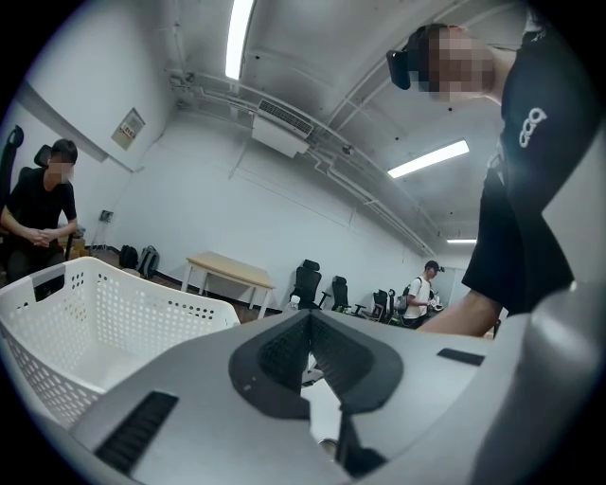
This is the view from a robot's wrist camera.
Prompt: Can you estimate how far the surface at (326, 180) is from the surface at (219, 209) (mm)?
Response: Roughly 2222 millimeters

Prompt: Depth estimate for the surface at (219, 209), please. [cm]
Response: Roughly 218 centimeters

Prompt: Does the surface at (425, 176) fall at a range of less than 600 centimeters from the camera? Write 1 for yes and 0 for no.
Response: 1

